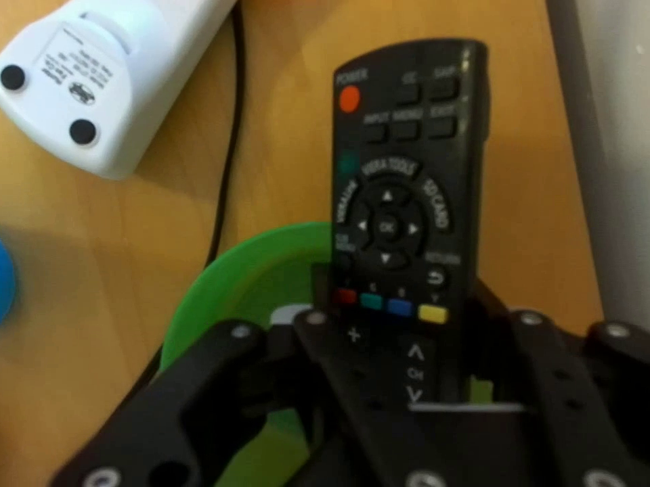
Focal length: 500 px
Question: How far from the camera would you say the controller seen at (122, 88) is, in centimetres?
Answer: 17.6 cm

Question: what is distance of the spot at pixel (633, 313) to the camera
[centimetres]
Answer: 23.8 cm

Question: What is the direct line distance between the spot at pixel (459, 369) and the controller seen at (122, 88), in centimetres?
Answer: 14.7 cm

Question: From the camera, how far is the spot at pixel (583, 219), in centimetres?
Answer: 23.1 cm

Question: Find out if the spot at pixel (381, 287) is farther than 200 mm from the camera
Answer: no

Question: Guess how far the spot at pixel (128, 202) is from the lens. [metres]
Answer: 0.218 m

